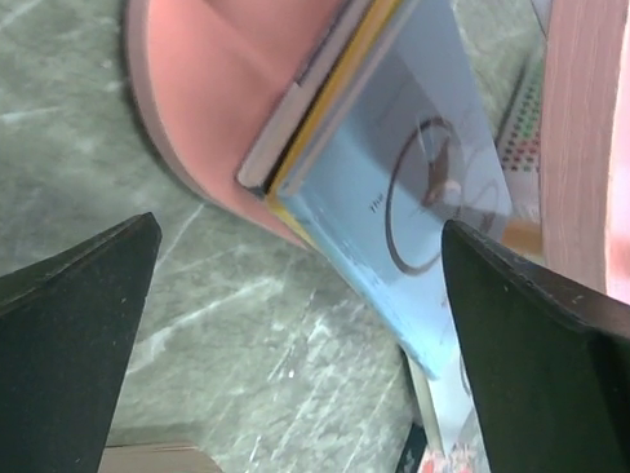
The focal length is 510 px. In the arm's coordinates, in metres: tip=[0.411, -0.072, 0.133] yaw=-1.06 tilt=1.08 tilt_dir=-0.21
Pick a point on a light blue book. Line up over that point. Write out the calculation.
Light blue book: pixel (406, 162)
Where the gripper would land: (97, 179)
Offset right in the picture ≈ 0.122 m
Offset up in the picture ≈ 0.004 m
Picture right, in the arm's axes = (cos(yaw), sin(yaw)) = (cos(-1.06), sin(-1.06)) = (0.489, -0.872)
Picture up, in the arm's axes = (-sin(yaw), cos(yaw)) = (0.872, 0.489)
Move = offset right · picture right + offset up · picture up = 0.122 · (0.489, -0.872) + 0.004 · (0.872, 0.489) = (0.063, -0.104) m
Goal = tip + move = (0.411, -0.072) + (0.063, -0.104) = (0.474, -0.176) m
Distance to move = √(0.063² + (-0.104)²) = 0.122 m
Already lined up (within 0.02 m)? 0.122 ≥ 0.02, so no
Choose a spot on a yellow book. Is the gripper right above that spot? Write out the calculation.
Yellow book: pixel (386, 0)
Where the gripper would land: (97, 179)
Offset right in the picture ≈ 0.123 m
Offset up in the picture ≈ 0.086 m
Picture right, in the arm's axes = (cos(yaw), sin(yaw)) = (cos(-1.06), sin(-1.06)) = (0.489, -0.872)
Picture up, in the arm's axes = (-sin(yaw), cos(yaw)) = (0.872, 0.489)
Move = offset right · picture right + offset up · picture up = 0.123 · (0.489, -0.872) + 0.086 · (0.872, 0.489) = (0.135, -0.065) m
Goal = tip + move = (0.411, -0.072) + (0.135, -0.065) = (0.546, -0.137) m
Distance to move = √(0.135² + (-0.065)²) = 0.150 m
Lined up (within 0.02 m)? 0.150 ≥ 0.02, so no
